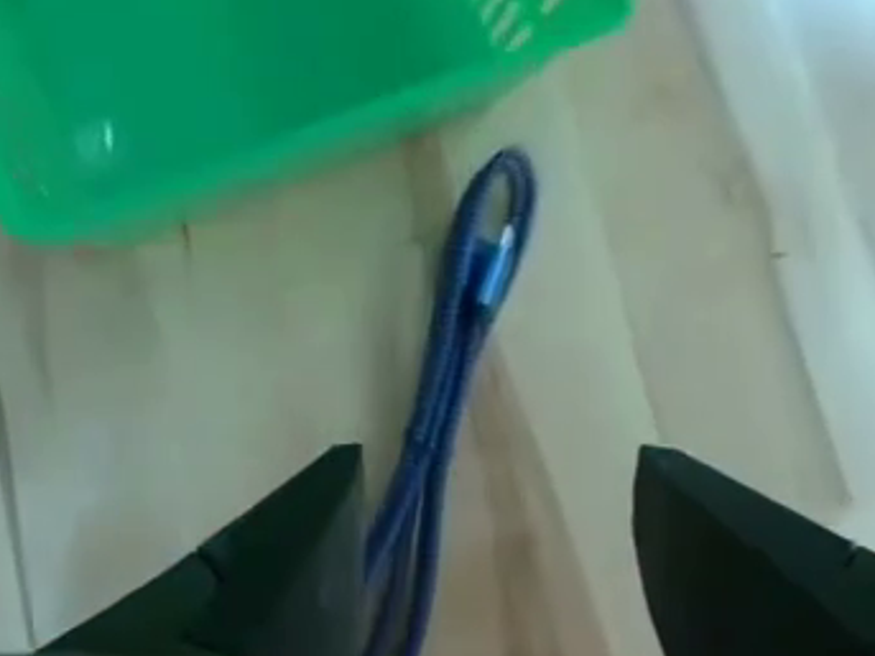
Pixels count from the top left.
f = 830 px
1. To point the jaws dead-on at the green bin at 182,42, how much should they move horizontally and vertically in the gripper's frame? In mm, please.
82 mm to the left; 55 mm up.
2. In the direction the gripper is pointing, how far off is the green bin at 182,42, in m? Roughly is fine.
0.15 m.
